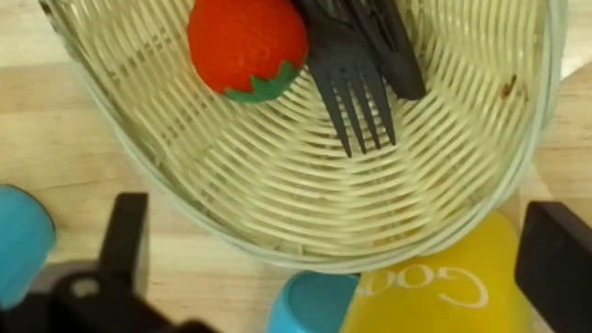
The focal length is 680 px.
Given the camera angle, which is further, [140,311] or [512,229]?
[512,229]

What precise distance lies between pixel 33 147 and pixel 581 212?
264mm

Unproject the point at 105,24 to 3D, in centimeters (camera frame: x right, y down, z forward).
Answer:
(-7.5, -5.6, 25.7)

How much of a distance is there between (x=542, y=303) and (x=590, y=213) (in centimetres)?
14.9

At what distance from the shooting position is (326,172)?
0.283 m

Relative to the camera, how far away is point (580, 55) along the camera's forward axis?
0.256 m

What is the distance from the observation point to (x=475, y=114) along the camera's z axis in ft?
0.808

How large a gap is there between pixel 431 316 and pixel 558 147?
9.3cm

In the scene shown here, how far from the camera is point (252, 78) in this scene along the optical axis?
0.798ft

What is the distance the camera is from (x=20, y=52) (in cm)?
31.7

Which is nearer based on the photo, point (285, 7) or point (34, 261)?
point (285, 7)

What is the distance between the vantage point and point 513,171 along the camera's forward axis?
0.719ft

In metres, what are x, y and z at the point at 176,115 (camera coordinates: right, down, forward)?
(-0.050, -0.021, 0.277)

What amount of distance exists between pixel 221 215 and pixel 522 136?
11.8cm

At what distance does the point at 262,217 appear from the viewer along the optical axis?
27.6 centimetres

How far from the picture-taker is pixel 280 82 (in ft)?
0.810

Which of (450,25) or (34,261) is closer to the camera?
(450,25)

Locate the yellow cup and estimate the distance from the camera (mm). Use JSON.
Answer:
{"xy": [435, 325], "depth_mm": 231}
